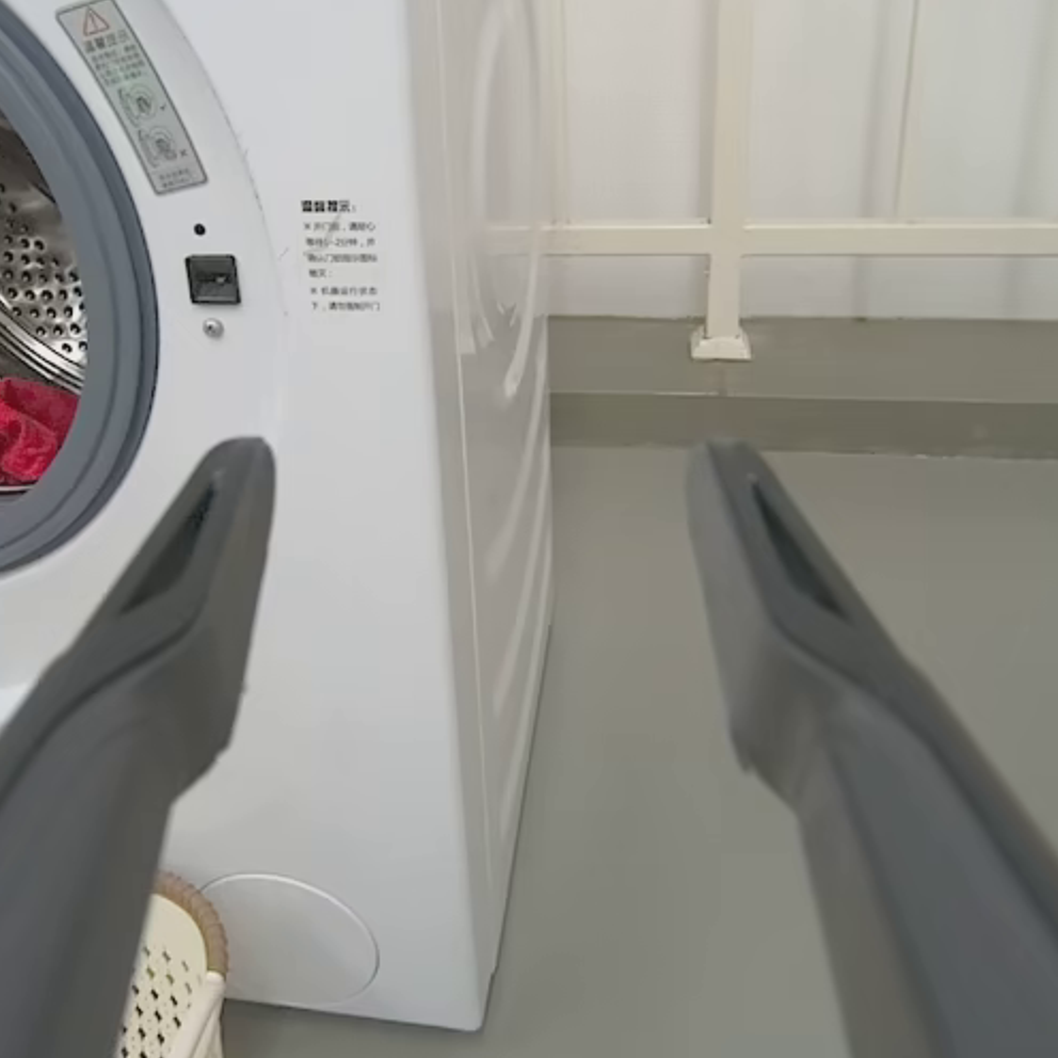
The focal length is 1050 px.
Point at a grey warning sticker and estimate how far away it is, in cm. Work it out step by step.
Position in the image: (92, 20)
Edge pixels: (84, 3), (186, 186)
Span in pixels = √((186 - 84)² + (186 - 3)²) = 210 px
Real span ≈ 8.1 cm
Distance from the camera = focal length · real span / span in pixels = 1050 · 8.1 / 210 = 40.5 cm
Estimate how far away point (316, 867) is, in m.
0.562
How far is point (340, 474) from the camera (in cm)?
46.0
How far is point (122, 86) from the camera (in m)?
0.428
